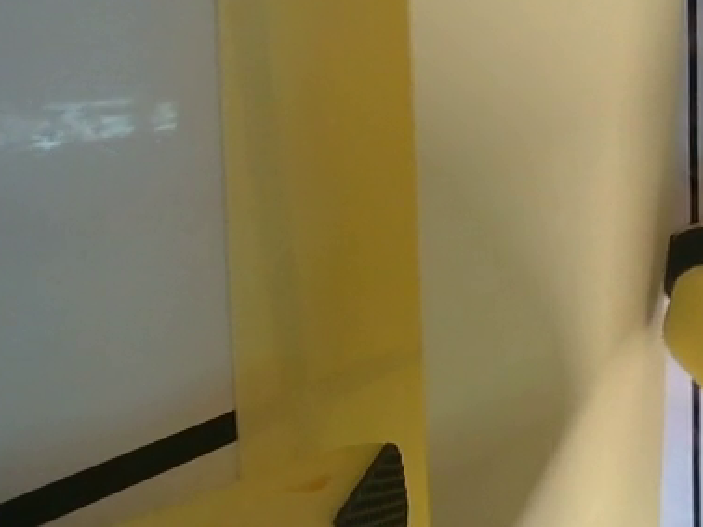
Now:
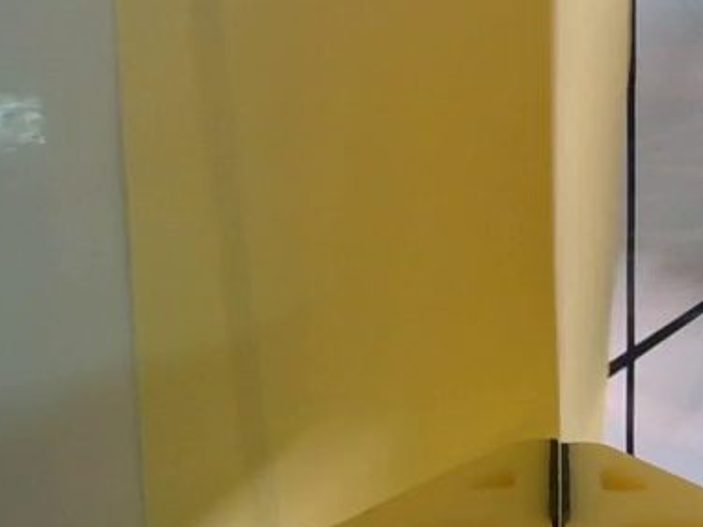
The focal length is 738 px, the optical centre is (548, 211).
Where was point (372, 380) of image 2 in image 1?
[412, 191]
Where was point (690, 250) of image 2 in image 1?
out of view
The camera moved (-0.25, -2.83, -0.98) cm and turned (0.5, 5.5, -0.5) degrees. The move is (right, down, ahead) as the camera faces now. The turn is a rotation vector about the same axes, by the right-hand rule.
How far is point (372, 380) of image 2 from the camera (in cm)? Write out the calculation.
Match in image 1: (412, 191)
Lens distortion: small
Without the rotation = (412, 191) rotated by (-0.5, -5.5, 0.5) degrees = (337, 196)
Shift in y = 196 − 380 = -184 px
Pixels from centre = 196 − 211 = -15 px
Depth = (focal length × move down − pixels from centre × move ahead) / shift = (738 × (-2.83) − (-15) × (-0.98)) / (-184) = (-2088.54 − 14.7) / (-184) = -2103.24 / (-184) = 11.4 cm
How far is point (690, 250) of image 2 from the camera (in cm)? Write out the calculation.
Match in image 1: out of view, so can't triangulate
Depth ≈ 20.3 cm
